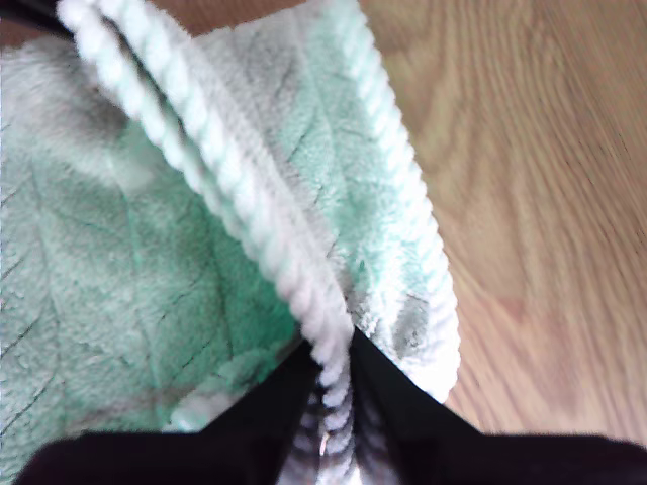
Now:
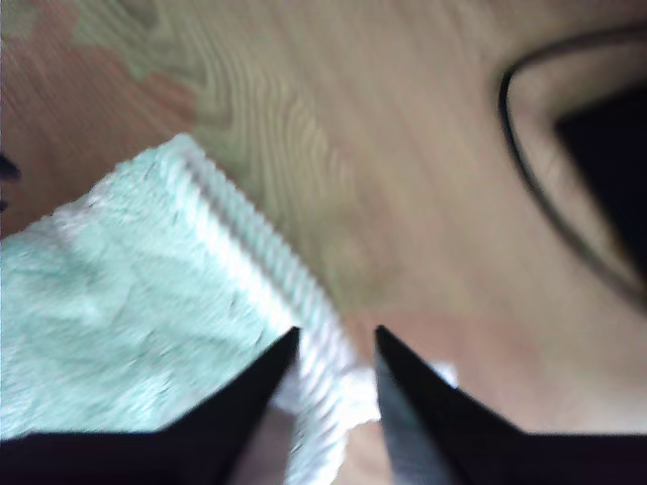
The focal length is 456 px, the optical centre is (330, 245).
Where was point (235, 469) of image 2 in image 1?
on the gripper
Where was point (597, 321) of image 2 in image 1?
out of view
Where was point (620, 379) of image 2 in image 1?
out of view
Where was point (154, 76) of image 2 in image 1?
out of view
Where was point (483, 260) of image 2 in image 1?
out of view
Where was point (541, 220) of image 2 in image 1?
out of view
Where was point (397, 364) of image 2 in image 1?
on the gripper
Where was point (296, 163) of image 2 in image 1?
[487, 32]
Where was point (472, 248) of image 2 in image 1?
out of view
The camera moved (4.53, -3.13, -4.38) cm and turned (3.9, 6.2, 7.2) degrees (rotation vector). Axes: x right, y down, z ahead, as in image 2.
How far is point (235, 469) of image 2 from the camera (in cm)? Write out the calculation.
Match in image 1: it moves with the camera, so can't triangulate
Estimated depth ≈ 7.2 cm
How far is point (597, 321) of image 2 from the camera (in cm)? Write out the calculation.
Match in image 1: out of view, so can't triangulate
Estimated depth ≈ 23.0 cm
